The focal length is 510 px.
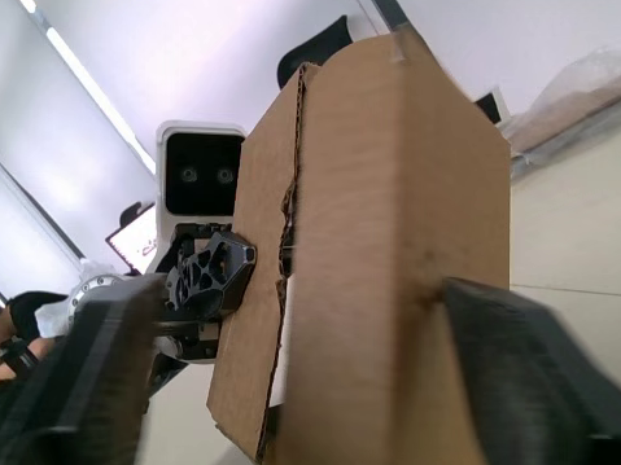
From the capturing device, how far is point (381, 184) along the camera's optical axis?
9.8 centimetres

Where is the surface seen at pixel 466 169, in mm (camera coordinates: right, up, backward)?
(35, 14, -119)

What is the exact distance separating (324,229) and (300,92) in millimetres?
39

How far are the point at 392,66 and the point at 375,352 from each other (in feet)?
0.181

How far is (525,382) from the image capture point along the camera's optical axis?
73 millimetres

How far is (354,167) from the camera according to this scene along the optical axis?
0.341ft

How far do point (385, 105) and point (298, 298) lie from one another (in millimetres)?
42

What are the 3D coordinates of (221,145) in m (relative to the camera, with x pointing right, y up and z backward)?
(-0.043, 0.040, -0.240)

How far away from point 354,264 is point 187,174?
0.158 metres

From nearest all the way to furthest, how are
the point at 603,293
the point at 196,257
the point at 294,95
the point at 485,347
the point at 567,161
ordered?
the point at 485,347
the point at 294,95
the point at 196,257
the point at 603,293
the point at 567,161

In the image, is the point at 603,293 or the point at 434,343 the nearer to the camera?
the point at 434,343

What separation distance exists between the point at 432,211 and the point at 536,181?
542 millimetres

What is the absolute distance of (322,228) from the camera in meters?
0.106

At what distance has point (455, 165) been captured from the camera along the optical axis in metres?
0.115

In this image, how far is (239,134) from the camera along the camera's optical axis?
0.798 ft

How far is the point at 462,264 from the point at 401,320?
0.028 m

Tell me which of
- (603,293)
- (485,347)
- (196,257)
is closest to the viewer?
(485,347)

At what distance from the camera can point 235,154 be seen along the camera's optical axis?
9.52 inches

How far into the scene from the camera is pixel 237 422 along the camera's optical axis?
12.3cm

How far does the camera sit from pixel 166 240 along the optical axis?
9.29 inches

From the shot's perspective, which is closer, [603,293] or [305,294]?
[305,294]

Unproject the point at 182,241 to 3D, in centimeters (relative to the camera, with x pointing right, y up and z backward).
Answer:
(-5.3, -0.4, -20.7)

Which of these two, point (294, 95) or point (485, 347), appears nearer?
point (485, 347)
